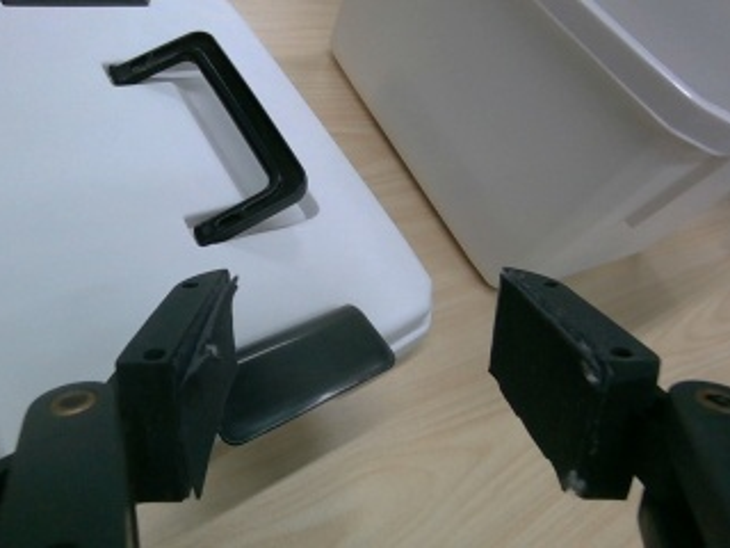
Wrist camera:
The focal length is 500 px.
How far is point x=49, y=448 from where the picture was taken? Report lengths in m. roughly 0.056 m
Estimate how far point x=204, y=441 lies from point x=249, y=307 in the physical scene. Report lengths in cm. roughly 10.3 cm
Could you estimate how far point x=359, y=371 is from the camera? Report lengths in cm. roughly 16.3 cm
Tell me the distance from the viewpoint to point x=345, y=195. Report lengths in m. roughly 0.232 m
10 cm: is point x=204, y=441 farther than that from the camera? no
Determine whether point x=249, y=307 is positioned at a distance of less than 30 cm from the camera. yes
